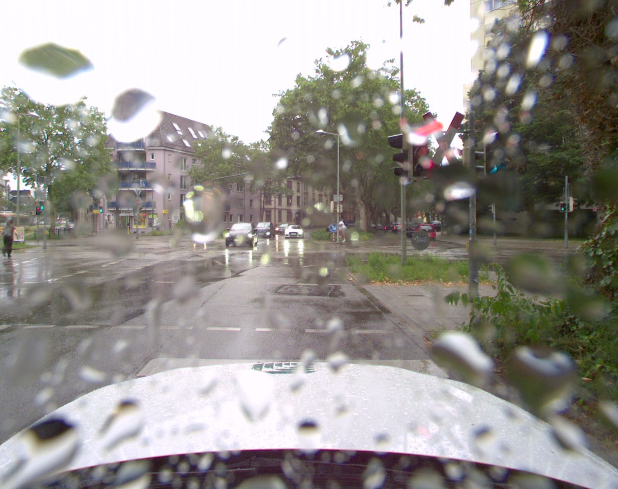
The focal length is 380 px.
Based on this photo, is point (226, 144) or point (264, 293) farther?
point (226, 144)

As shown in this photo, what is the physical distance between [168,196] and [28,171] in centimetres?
1838

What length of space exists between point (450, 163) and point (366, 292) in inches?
117

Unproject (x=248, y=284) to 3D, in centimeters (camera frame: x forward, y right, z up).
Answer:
(886, -147, -91)

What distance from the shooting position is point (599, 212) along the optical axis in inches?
1618

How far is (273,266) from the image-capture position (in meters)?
12.1

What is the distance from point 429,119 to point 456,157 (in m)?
0.87

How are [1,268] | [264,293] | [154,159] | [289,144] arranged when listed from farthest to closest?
[154,159]
[289,144]
[1,268]
[264,293]

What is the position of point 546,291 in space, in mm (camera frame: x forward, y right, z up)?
(4823, 2788, -540)

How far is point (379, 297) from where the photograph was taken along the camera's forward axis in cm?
766

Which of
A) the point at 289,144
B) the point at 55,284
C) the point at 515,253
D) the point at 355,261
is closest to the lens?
the point at 515,253

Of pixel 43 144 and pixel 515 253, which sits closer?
pixel 515 253

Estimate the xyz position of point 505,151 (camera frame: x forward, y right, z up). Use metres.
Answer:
(6.94, 3.44, 1.64)

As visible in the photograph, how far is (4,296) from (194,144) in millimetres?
42202

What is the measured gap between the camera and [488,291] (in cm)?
848

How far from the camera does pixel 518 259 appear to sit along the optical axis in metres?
6.95

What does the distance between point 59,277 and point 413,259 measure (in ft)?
33.6

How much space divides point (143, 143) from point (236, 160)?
13116 millimetres

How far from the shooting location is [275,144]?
34.9m

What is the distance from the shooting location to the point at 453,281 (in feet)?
31.3

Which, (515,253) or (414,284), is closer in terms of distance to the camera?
(515,253)

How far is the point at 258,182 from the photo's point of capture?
63.0 m

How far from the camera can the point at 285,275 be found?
34.1 ft
